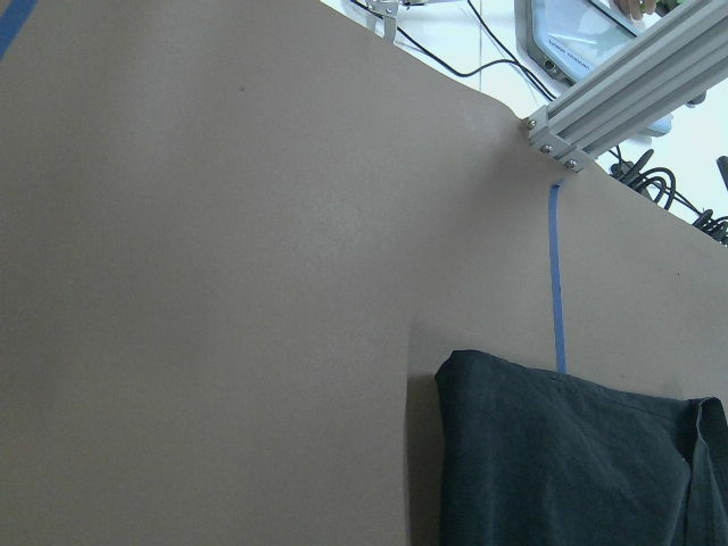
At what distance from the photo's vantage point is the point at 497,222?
0.420m

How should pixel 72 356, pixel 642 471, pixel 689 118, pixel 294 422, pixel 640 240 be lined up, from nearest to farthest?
pixel 72 356 → pixel 294 422 → pixel 642 471 → pixel 640 240 → pixel 689 118

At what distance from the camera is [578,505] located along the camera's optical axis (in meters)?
0.330

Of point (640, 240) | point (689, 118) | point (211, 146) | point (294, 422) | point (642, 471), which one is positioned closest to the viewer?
point (294, 422)

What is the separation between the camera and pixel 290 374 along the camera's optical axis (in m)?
0.284

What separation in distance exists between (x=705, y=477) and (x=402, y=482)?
0.964ft

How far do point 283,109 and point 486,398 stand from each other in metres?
0.230

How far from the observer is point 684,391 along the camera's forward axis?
18.61 inches

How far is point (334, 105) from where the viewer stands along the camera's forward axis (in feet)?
1.222

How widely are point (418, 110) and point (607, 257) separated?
8.82 inches

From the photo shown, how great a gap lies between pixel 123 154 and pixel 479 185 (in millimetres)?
264

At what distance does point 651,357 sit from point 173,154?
1.380 feet

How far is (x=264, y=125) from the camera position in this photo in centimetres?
33.4

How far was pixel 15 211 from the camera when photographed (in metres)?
0.243

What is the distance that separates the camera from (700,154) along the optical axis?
0.948 m

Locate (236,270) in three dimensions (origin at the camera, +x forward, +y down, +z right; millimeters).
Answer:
(289, -3, -70)

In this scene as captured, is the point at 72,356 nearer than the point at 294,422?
Yes

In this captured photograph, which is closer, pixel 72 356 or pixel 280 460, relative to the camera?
pixel 72 356

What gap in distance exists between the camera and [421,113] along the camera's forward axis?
0.418m

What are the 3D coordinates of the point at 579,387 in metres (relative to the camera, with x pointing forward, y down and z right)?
(0.395, 0.083, 0.160)

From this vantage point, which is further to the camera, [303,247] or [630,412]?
[630,412]

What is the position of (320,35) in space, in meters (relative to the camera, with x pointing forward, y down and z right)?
(0.390, -0.177, -0.033)

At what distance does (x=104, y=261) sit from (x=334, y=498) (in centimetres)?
16.6
